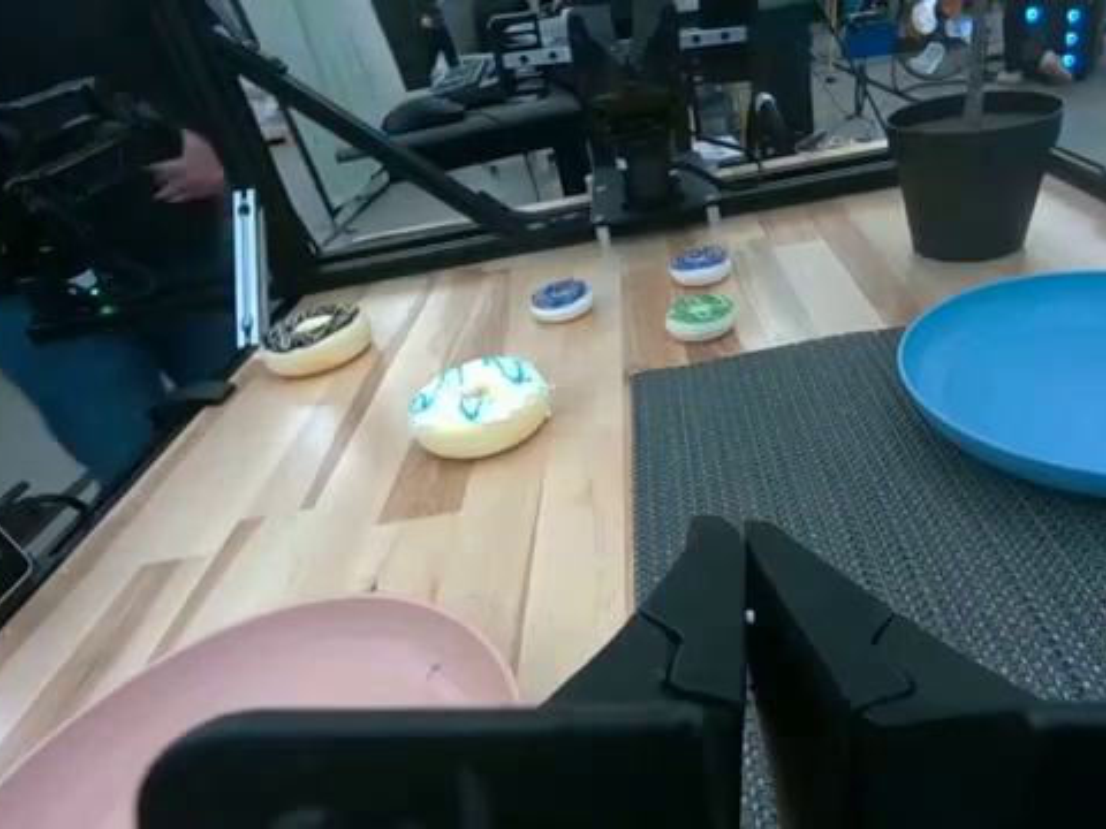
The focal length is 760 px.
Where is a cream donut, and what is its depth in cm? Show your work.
Position in the image: (478, 411)
Edges: (412, 430), (548, 385)
Span in the image = √((548 - 412)² + (430 - 385)²) = 143 px
Real span ≈ 8.1 cm
Distance from the camera = focal length × real span / span in the image = 760 × 8.1 / 143 = 43.0 cm
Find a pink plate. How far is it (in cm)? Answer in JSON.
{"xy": [372, 652], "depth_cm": 30.1}
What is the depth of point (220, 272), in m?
0.812
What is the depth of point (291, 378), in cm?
58.2
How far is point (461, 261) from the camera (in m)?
0.757
